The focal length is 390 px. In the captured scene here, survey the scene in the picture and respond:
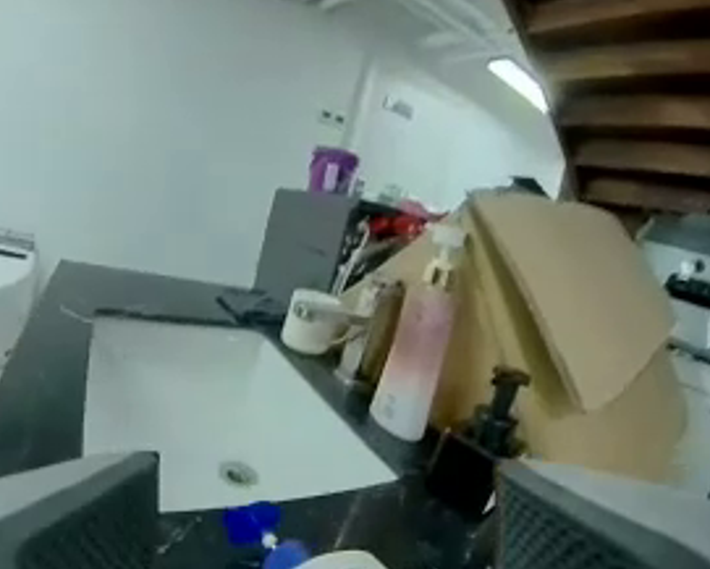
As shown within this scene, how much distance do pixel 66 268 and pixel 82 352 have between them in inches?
14.53

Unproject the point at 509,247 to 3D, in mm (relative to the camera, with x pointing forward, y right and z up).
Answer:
(391, 158, 37)

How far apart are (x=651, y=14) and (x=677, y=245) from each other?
0.952 metres

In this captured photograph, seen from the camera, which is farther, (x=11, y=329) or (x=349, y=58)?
(x=349, y=58)

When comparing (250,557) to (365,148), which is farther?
(365,148)

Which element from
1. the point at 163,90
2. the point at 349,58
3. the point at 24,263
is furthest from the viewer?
the point at 349,58

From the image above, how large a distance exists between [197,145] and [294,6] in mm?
1137

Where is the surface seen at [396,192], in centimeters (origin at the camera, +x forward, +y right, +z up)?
(115.6, 12.6, 27.2)

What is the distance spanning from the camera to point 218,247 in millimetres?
2433

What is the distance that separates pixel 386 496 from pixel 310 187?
1.075m

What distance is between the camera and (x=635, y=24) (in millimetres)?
1267

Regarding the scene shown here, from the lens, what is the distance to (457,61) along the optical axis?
9.422 feet

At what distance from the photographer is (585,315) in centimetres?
41.3

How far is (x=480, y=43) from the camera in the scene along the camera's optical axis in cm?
241.7

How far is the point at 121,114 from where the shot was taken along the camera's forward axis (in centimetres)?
193.5

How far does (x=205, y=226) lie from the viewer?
7.743 ft

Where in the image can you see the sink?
(197,394)

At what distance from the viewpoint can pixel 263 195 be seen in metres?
2.488
